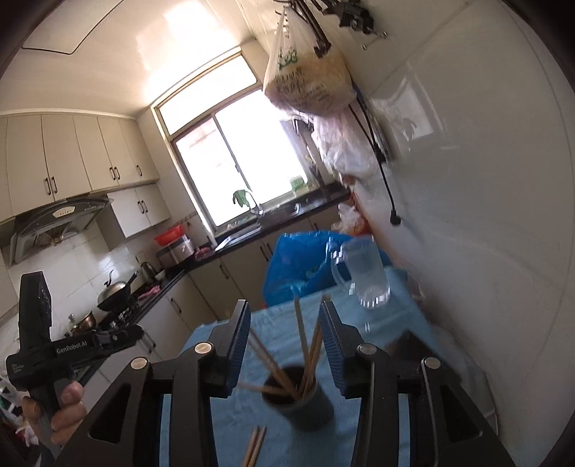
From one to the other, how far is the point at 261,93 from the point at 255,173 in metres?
0.839

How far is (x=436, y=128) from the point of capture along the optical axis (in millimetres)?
264

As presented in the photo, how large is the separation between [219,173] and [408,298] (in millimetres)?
2099

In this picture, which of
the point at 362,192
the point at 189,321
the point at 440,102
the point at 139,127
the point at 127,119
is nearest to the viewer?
the point at 440,102

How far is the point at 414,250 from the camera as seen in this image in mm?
621

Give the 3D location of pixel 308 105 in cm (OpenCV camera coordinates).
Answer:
(5.3, -32.4, 48.9)

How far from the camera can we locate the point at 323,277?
2.236 ft

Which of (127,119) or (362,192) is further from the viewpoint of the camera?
(127,119)

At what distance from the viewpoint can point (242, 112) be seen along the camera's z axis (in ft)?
6.344

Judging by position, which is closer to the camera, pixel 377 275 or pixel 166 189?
pixel 377 275

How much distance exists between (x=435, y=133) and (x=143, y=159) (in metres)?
2.430

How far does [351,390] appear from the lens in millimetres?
62

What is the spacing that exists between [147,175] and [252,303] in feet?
5.357

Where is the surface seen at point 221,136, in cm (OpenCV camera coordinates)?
(-65.2, -98.4, 200.7)

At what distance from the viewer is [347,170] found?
65.0 cm

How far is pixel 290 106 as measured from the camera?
51.8 centimetres

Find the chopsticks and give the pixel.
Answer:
[306,345]

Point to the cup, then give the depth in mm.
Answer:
(298, 403), 215 mm

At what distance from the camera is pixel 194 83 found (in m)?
1.852
